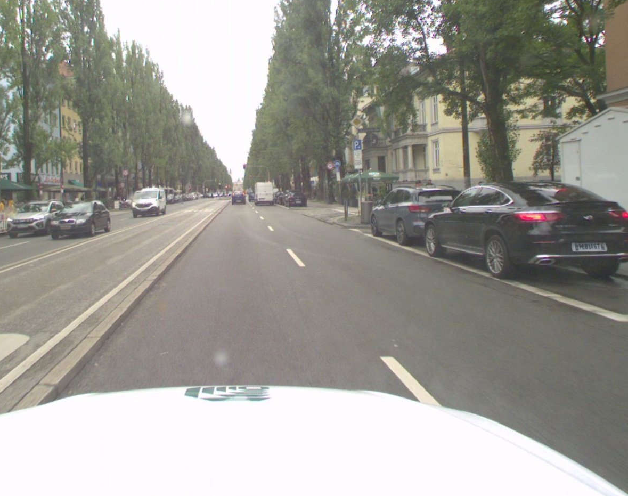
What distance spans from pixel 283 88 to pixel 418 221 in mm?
36626

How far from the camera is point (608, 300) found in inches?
305

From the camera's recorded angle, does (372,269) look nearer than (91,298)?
No

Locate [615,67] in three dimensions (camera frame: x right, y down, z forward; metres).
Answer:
(12.13, -7.46, 23.33)

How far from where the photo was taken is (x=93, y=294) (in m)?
6.95

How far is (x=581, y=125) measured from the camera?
1446 cm

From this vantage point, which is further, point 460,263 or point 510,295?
point 460,263

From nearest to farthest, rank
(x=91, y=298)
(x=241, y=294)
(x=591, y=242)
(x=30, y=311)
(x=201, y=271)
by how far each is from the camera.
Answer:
(x=30, y=311), (x=91, y=298), (x=241, y=294), (x=591, y=242), (x=201, y=271)

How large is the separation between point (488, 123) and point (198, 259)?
1368cm

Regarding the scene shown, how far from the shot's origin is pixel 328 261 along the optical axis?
11.3 meters

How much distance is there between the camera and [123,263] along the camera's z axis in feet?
33.3

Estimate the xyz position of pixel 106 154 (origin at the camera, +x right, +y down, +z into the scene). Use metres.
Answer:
(-22.18, -9.61, 51.25)

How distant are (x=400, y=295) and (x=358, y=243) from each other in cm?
722

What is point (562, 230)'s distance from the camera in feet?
28.2

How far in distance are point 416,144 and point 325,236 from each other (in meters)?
33.3

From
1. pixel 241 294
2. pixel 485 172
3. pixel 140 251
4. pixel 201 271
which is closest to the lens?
pixel 241 294

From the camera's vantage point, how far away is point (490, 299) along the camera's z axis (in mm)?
7684

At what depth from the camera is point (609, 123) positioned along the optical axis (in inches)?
533

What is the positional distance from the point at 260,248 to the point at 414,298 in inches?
265

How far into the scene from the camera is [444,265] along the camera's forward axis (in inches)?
430

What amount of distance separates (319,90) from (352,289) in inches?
1835

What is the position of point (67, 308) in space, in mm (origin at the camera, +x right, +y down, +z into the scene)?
(-3141, 769, 6207)

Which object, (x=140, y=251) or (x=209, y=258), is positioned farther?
(x=140, y=251)
